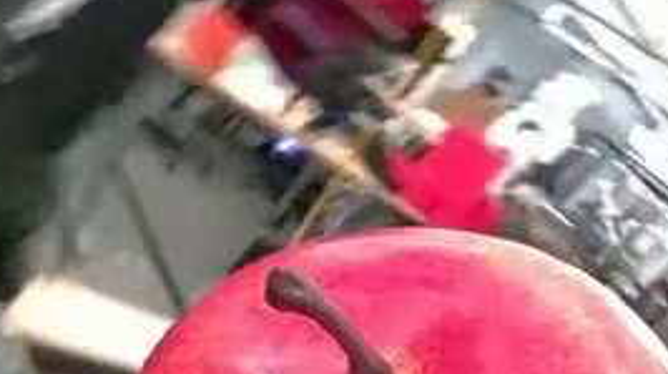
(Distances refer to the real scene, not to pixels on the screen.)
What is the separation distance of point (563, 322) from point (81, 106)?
0.39 metres

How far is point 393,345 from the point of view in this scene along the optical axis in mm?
92

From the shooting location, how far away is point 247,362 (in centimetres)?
9.1

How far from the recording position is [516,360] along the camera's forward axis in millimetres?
87

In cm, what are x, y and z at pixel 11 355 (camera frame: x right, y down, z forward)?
(-22.2, 11.6, 55.0)

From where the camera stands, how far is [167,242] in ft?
10.10

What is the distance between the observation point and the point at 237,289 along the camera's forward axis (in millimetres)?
103

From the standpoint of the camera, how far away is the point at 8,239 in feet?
1.54

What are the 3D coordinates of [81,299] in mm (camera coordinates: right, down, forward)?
(-218, 98, 698)

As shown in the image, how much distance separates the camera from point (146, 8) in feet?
1.41

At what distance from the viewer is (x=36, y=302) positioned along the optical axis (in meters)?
0.65

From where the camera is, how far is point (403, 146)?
3.06 m

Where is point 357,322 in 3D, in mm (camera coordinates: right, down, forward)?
(3, 16, 95)
